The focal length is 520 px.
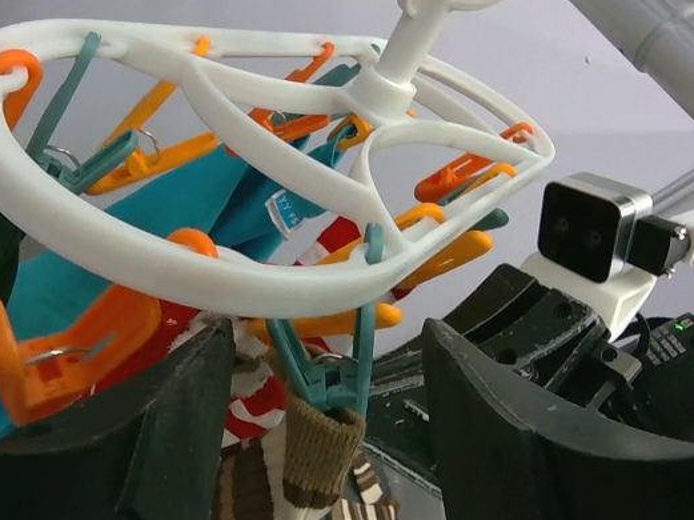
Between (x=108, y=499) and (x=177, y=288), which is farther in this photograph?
(x=177, y=288)

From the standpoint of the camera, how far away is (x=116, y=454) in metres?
0.068

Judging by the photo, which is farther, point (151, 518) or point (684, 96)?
point (684, 96)

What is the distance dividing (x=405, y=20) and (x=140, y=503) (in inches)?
6.99

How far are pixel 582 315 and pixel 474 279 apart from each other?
2.724ft

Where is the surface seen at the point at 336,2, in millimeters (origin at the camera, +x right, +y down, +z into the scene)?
(-13, -308, 622)

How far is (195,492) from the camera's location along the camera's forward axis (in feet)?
0.348

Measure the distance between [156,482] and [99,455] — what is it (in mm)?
24

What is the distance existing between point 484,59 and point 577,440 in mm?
738

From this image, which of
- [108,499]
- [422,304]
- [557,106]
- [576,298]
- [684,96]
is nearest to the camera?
[108,499]

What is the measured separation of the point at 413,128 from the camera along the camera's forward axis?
207 millimetres

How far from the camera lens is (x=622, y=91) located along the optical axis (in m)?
0.819

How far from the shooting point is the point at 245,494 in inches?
7.15

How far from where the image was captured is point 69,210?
0.105 meters

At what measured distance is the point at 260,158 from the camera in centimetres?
15.1

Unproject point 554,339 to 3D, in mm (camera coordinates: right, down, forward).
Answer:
(83, 32, 212)

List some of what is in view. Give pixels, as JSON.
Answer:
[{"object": "brown-and-cream sock", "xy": [309, 464]}, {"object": "hanger", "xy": [223, 278]}]

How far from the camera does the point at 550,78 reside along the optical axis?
772mm
